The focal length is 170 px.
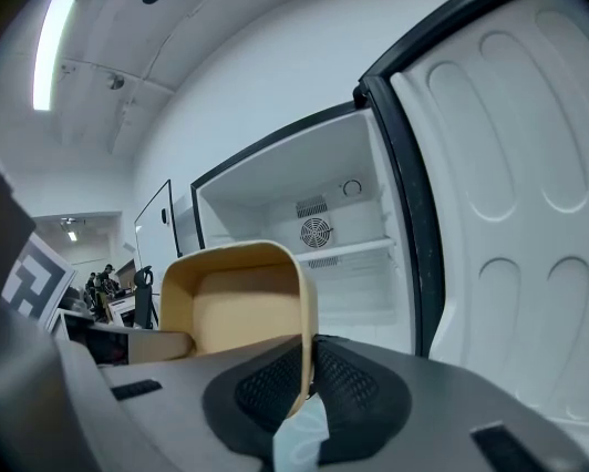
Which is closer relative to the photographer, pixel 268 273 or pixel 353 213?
pixel 268 273

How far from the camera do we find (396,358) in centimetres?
5.8

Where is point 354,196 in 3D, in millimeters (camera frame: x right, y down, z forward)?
(151, -102, 405)

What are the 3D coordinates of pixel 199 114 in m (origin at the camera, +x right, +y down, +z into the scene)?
(-0.754, -0.963, 1.103)

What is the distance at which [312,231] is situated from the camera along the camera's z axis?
45.4cm

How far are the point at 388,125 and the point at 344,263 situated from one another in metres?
0.342

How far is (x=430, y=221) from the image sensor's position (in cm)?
12.4

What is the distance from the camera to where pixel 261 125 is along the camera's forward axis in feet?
2.710

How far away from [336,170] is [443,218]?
11.76 inches

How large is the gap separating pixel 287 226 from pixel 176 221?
1.259 metres

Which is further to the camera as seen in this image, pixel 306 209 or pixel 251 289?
pixel 306 209

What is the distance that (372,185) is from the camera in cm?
37.7

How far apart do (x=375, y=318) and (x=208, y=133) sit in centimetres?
141.7

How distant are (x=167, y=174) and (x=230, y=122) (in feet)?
2.929

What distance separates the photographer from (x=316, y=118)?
0.228 m

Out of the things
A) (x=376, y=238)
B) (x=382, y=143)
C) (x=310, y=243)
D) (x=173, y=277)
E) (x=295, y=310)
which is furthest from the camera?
(x=310, y=243)

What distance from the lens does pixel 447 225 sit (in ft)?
0.356

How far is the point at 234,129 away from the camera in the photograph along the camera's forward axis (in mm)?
922

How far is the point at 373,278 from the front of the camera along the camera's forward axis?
39.3 centimetres

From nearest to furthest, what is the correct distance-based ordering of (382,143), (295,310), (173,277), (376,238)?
(295,310)
(173,277)
(382,143)
(376,238)

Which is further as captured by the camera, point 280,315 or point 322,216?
point 322,216

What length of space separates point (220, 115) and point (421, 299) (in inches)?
54.07

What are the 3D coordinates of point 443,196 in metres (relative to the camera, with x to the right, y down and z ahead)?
(0.124, -0.036, 0.109)
